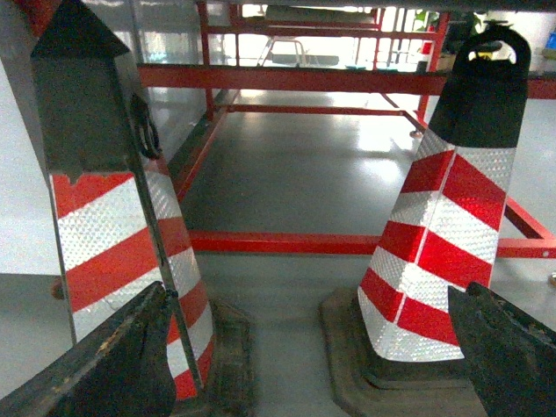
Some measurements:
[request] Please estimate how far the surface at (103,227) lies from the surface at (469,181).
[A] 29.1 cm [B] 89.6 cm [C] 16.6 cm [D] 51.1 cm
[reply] D
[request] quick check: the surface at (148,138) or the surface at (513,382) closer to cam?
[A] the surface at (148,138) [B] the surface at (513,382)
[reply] B
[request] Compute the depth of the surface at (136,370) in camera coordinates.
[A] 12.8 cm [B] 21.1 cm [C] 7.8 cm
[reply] C
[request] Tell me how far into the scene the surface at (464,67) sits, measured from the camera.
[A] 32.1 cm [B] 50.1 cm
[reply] B
